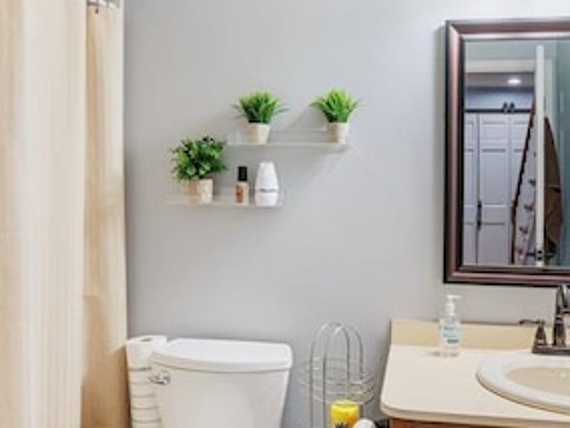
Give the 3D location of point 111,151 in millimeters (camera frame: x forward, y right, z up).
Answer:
(2025, -586, 212)

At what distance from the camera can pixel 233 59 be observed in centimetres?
203

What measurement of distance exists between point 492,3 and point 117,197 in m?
1.40

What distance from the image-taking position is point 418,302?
189 centimetres

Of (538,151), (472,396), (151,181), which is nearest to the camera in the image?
(472,396)

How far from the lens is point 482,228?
1.83m

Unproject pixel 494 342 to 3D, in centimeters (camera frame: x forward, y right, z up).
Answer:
(181, 68, -41)

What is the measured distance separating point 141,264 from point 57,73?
703 mm

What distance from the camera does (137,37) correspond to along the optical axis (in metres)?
2.12

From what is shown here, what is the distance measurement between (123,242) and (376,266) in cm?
88

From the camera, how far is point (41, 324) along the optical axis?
1742 millimetres

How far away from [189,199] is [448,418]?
1087mm

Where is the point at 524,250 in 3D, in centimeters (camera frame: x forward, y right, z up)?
(180, 77, -12)

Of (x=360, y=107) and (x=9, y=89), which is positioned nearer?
(x=9, y=89)

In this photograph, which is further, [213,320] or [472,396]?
[213,320]

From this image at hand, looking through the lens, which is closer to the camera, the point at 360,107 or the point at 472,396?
the point at 472,396

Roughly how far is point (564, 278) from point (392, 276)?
0.55 metres

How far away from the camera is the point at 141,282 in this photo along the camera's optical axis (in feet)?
6.97

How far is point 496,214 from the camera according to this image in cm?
182

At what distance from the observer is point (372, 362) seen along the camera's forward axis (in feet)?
6.31

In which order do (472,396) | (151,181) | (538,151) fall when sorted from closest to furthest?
(472,396) → (538,151) → (151,181)

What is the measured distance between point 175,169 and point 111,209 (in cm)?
26

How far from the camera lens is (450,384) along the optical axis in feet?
4.96
